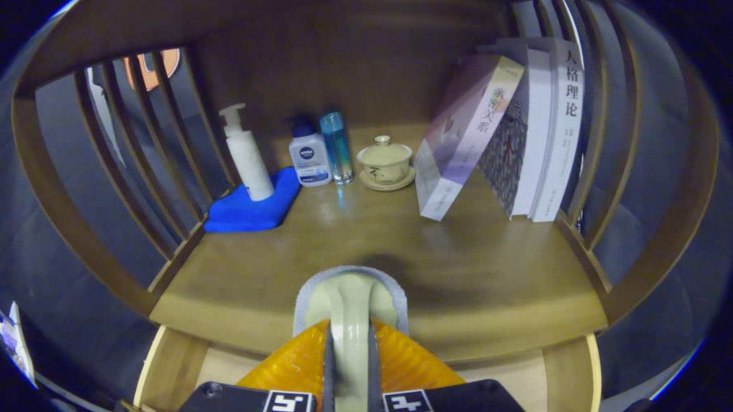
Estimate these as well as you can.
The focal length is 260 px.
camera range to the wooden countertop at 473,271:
24.8cm
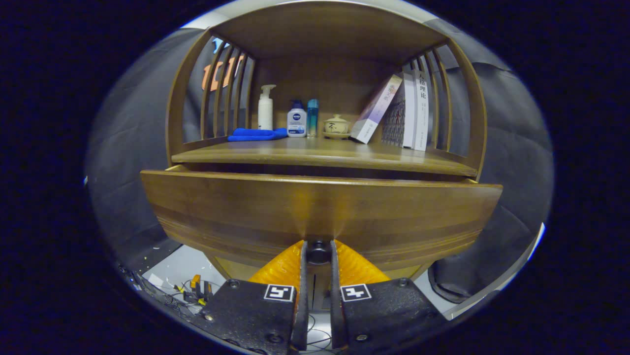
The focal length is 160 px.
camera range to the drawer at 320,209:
13.4cm
